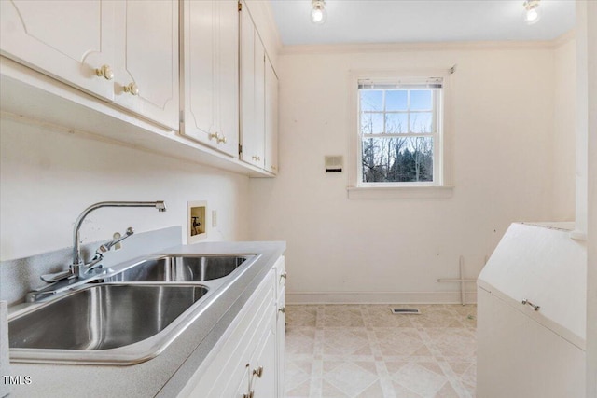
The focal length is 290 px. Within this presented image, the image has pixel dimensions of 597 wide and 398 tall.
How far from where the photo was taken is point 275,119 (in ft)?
9.14

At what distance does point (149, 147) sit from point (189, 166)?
0.45 meters

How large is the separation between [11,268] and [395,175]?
2937 mm

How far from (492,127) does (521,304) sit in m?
2.35

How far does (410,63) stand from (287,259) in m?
2.37

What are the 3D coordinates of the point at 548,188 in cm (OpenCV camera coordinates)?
(252, -10, 292)

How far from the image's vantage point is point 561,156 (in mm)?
2834

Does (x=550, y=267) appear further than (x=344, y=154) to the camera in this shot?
No

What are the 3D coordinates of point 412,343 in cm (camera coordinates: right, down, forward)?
(87, 110, 221)

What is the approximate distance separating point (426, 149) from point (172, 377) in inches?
123

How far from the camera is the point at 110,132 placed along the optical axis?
94 cm

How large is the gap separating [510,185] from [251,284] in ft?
10.1

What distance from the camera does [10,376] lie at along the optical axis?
42 cm

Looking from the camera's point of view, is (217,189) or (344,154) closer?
(217,189)

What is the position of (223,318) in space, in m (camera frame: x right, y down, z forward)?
(-0.17, 0.27, 0.66)

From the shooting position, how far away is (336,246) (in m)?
3.01

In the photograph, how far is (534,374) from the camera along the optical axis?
108 cm

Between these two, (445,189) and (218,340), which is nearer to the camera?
(218,340)

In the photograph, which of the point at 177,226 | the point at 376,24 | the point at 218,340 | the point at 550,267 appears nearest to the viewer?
the point at 218,340

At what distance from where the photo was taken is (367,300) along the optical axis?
118 inches

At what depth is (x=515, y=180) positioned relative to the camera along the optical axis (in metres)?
2.93

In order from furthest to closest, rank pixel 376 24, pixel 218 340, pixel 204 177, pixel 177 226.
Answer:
pixel 376 24 > pixel 204 177 > pixel 177 226 > pixel 218 340

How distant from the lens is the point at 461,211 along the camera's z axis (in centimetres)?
295
